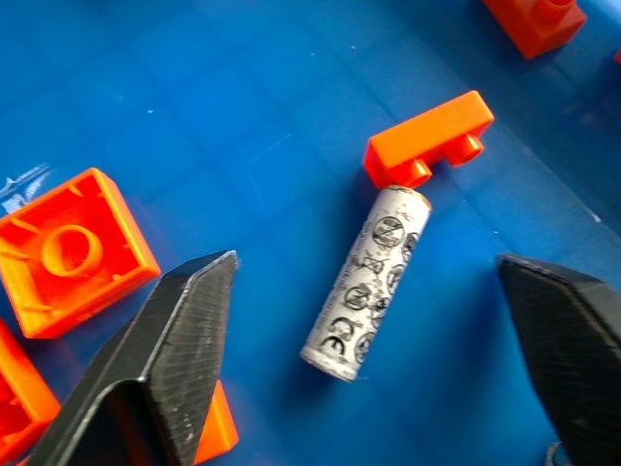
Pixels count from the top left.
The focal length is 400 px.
pixel column 504, row 250 range from camera: 4 inches
straight-line distance pixel column 503, row 183 to the blue bin seen at column 241, row 113: 3 inches
farther from viewpoint the blue bin seen at column 241, row 113 vs the orange brick seen at column 428, row 140: the blue bin
